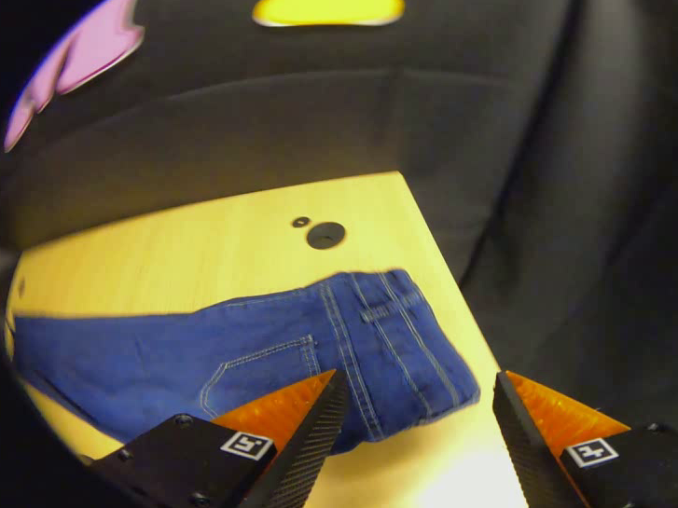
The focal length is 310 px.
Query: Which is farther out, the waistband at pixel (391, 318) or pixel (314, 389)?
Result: The waistband at pixel (391, 318) is more distant.
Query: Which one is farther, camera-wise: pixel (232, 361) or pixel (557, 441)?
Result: My answer is pixel (232, 361).
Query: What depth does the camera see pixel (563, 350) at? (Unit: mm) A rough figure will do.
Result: Approximately 509 mm.
